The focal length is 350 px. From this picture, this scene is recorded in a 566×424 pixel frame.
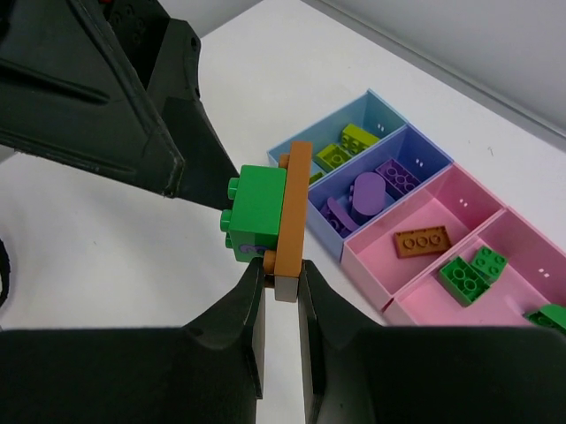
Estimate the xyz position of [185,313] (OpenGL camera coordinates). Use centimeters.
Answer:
(-12.4, -11.6, -41.3)

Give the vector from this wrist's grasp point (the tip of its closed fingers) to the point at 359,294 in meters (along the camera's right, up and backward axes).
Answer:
(0.085, -0.071, -0.261)

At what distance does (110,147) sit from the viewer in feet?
0.368

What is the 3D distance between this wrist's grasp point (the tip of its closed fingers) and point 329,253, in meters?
0.293

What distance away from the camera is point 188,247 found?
452 millimetres

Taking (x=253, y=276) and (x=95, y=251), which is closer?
(x=253, y=276)

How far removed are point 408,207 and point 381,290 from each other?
0.118 m

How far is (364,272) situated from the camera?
14.21 inches

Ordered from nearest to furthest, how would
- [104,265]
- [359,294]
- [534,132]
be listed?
[359,294]
[104,265]
[534,132]

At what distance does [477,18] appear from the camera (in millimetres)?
525

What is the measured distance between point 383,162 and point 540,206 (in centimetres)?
21.0

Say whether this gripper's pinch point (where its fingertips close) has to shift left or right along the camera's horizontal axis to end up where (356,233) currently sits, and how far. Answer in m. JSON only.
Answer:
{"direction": "right", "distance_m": 0.074}

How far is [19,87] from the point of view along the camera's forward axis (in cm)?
11.6

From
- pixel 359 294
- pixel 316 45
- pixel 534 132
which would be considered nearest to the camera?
pixel 359 294

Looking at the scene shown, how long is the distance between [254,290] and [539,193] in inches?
19.31

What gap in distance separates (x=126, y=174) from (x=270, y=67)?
547 millimetres

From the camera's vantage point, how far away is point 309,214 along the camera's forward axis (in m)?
0.416

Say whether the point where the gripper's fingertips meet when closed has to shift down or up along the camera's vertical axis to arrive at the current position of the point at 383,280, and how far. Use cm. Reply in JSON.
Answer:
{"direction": "down", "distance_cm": 5.5}

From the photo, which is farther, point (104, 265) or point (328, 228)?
point (104, 265)

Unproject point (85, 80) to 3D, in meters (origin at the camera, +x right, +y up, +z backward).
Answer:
(-0.067, 0.045, -0.114)

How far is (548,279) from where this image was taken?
37.2 cm

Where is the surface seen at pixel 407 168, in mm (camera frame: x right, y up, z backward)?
(161, 66, -476)

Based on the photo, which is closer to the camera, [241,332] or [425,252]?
[241,332]

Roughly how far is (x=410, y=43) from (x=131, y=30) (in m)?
0.583

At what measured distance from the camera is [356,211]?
0.421 metres

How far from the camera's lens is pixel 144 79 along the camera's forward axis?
7.69 inches

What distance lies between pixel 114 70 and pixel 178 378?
0.364 feet
